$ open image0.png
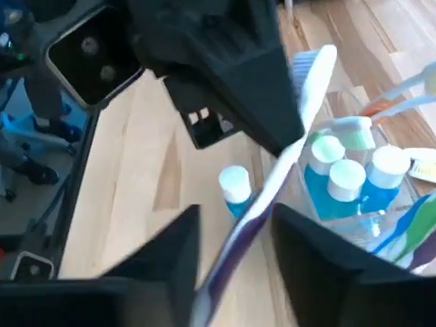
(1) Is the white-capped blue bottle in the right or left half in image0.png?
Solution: right
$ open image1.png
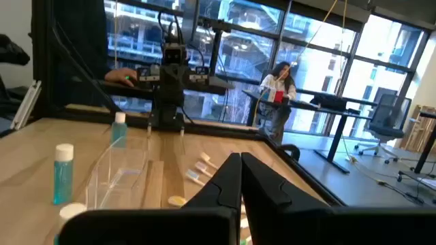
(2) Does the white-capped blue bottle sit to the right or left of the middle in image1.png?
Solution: left
